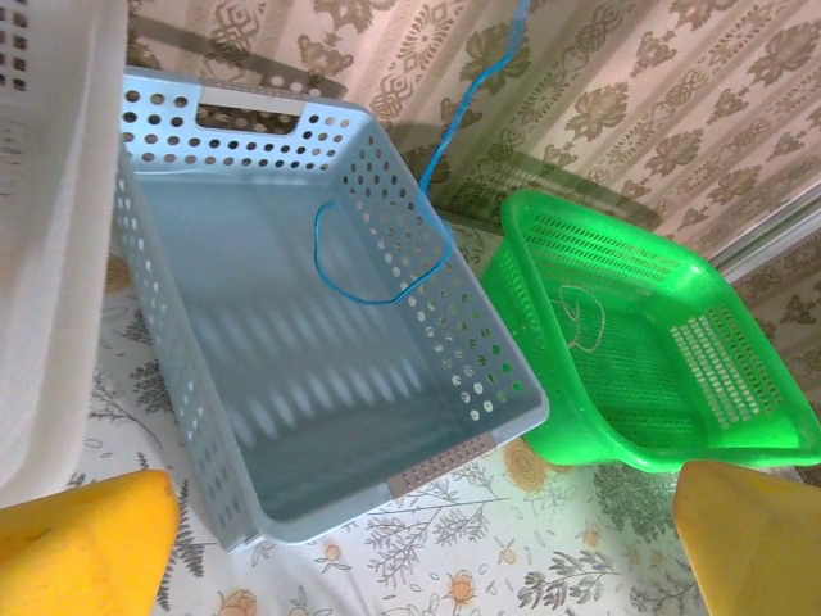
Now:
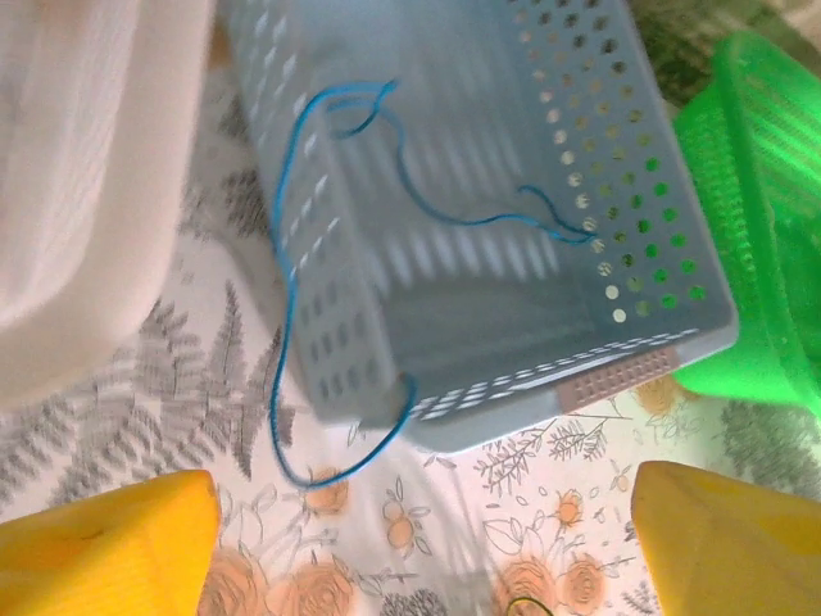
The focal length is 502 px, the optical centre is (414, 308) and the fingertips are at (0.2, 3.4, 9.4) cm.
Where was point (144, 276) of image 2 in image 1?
[67, 453]
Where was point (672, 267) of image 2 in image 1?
[498, 370]
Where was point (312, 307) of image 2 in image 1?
[205, 458]
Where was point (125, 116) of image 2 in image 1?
[50, 359]
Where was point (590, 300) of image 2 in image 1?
[453, 407]
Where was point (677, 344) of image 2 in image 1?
[492, 430]
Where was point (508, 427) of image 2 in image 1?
[350, 516]
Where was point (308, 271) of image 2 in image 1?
[199, 432]
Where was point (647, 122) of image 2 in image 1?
[455, 265]
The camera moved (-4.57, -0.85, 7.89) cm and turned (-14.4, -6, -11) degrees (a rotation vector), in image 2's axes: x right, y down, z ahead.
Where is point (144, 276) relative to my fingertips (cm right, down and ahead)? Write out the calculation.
In image 1: (67, 453)
Lens distortion: small, but the shift is too small to rely on once the turn is undone
Depth ≈ 9.5 cm
Right of the camera = (x − centre x) × depth / focal length = (144 − 414) × 9.5 / 502 = -5.1 cm
Down from the camera = (y − centre y) × depth / focal length = (276 − 308) × 9.5 / 502 = -0.6 cm
Offset = (right, down, depth) − fingertips = (-5.1, -0.6, 9.5) − (0.2, 3.4, 9.4) = (-5.3, -4.0, 0.1) cm
Between the fingers? no
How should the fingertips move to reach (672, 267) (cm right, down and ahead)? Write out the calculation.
In image 1: (498, 370)
Lens distortion: small
Without the rotation = (498, 370) rotated by (14.4, 6, 11) degrees = (551, 264)
Parallax in x = 551 − 672 = -121 px
Pixels from centre = 551 − 414 = 137 px
Depth = (focal length × move right − pixels from centre × move ahead) / parallax = (502 × (-4.57) − 137 × 7.89) / (-121) = (-2294.14 − 1080.93) / (-121) = -3375.07 / (-121) = 27.9 cm
Right of the camera ≈ 14.5 cm
Down from the camera ≈ -2.3 cm
Offset = (right, down, depth) − fingertips = (14.5, -2.3, 27.9) − (0.2, 3.4, 9.4) = (14.3, -5.7, 18.5) cm
Between the fingers? no
